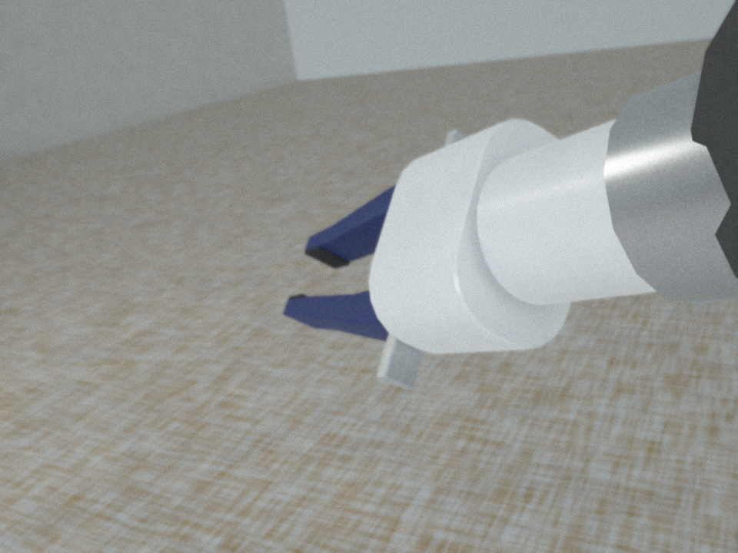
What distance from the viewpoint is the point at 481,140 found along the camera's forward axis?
0.761ft

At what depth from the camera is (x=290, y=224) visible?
163.4 cm

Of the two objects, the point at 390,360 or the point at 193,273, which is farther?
the point at 193,273

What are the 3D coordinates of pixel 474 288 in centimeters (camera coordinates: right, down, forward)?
(3.2, 0.4, 21.9)

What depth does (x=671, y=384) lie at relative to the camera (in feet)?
2.587

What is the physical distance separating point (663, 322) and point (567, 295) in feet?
2.591

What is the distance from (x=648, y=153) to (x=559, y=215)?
0.107ft

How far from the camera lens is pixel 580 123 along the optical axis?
7.507ft

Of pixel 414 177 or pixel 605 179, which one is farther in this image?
pixel 414 177

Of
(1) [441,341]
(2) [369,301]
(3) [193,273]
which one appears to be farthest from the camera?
(3) [193,273]

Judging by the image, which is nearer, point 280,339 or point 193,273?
point 280,339

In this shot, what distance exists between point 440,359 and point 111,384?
449 mm

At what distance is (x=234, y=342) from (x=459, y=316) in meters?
0.874

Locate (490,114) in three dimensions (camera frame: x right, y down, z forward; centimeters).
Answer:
(45.5, -60.5, 269.8)

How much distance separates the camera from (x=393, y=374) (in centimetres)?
25.8

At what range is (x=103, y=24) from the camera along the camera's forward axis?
12.907 ft

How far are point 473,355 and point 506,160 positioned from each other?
0.708 m

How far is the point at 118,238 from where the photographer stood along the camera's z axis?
173.8 centimetres

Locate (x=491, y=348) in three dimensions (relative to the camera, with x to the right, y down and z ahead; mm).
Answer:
(40, 23, 236)

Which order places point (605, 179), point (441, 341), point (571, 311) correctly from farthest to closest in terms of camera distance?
point (571, 311) → point (441, 341) → point (605, 179)

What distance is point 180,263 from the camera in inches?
58.07

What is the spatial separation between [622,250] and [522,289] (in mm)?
42

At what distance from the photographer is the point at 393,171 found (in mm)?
2006
